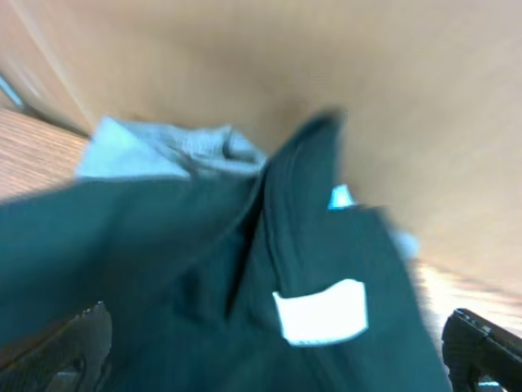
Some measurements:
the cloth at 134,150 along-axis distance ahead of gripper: 16.1 cm.
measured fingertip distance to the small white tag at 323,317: 6.8 cm.
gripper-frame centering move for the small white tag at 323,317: Right 2.0 cm / down 4.5 cm.
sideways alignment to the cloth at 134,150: Left 10.0 cm.
